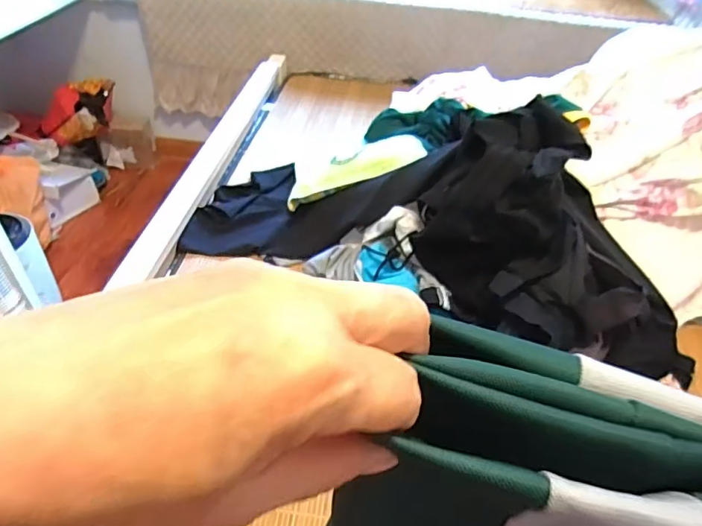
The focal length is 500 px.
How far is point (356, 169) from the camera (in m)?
0.923
